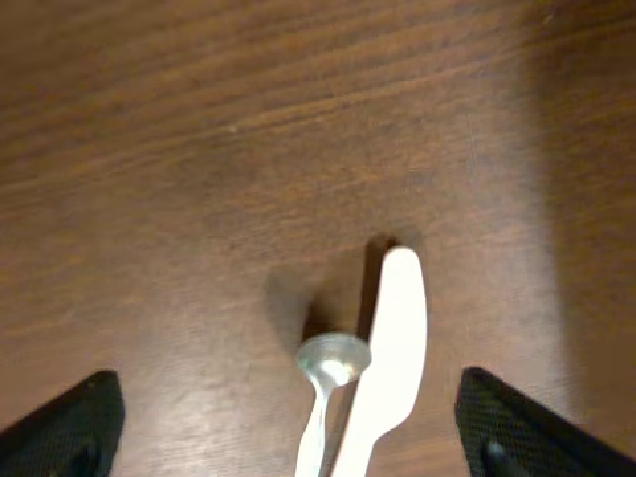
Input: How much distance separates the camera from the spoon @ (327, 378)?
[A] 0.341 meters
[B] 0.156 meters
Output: [B]
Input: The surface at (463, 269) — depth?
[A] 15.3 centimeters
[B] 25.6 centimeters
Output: [A]
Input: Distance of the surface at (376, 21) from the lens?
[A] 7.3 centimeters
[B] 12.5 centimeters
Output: [B]
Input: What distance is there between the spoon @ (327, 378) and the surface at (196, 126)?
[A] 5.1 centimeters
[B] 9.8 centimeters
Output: [B]
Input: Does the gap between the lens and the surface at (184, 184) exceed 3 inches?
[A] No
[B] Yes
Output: [B]
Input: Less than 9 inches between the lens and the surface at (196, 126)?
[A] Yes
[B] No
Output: [A]
